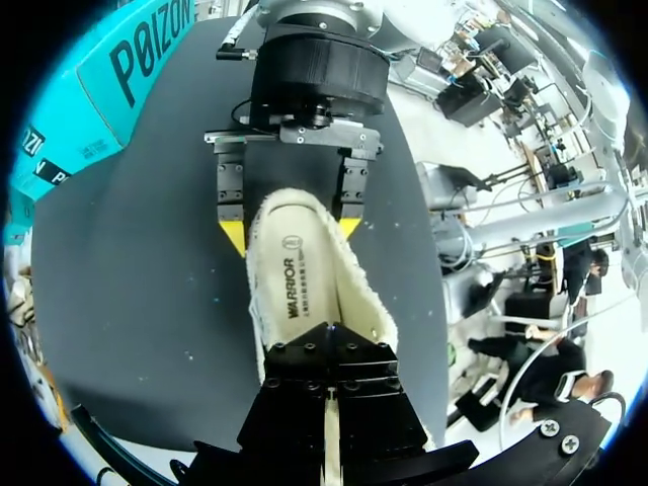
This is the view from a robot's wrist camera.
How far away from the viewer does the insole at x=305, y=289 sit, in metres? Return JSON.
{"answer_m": 0.163}
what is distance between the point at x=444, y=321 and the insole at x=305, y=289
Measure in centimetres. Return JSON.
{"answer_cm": 23.4}
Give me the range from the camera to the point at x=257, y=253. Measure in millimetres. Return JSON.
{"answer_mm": 155}
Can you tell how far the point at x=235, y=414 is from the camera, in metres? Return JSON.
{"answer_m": 0.158}
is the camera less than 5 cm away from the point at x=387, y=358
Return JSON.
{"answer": false}
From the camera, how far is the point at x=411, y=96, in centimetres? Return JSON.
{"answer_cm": 147.4}
